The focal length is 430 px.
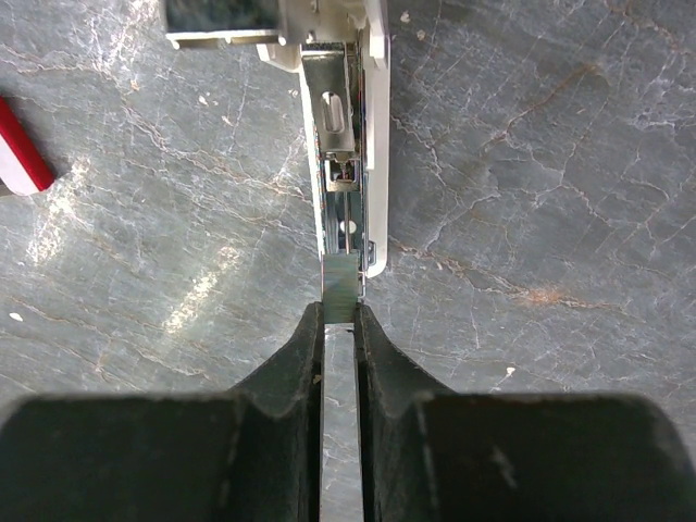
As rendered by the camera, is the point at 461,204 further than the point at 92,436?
Yes

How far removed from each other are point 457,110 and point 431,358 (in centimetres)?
13.7

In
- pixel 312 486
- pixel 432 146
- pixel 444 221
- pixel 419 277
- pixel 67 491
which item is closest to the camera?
pixel 67 491

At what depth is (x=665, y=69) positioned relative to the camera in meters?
0.135

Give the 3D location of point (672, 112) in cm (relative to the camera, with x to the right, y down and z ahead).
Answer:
(11.1, -5.1, 14.3)

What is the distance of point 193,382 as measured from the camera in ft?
0.897

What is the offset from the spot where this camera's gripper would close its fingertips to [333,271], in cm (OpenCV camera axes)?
(-0.2, -1.5, -0.8)

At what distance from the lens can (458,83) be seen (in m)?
0.144

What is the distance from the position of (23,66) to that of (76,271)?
103mm

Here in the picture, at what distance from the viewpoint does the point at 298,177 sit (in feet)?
0.569

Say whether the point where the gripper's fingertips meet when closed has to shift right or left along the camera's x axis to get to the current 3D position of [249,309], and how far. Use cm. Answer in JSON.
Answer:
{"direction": "left", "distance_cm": 4.9}

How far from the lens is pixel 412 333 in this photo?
224 mm

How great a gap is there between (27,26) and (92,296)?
13.5cm

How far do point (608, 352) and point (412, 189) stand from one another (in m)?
0.141

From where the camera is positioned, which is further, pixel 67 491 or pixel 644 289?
pixel 644 289

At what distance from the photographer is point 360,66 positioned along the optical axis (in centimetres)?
11.2

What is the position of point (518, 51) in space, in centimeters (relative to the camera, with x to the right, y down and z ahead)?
(5.6, -6.8, 13.7)

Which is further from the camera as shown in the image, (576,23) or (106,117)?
(106,117)

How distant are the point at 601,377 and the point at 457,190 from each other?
14.6cm

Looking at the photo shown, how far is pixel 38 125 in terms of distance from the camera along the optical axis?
0.560ft

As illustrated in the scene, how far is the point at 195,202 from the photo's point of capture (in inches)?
7.34

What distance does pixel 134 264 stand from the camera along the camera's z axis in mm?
214

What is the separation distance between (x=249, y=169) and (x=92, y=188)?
0.075m

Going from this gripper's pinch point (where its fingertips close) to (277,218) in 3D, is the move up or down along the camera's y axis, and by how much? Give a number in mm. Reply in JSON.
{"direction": "up", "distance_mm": 37}

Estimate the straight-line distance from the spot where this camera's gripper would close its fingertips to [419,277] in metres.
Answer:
0.063

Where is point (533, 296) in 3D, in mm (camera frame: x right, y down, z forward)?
(88, 16, 200)

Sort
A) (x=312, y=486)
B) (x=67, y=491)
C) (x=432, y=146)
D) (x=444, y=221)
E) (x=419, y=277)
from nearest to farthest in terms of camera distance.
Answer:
(x=67, y=491), (x=312, y=486), (x=432, y=146), (x=444, y=221), (x=419, y=277)
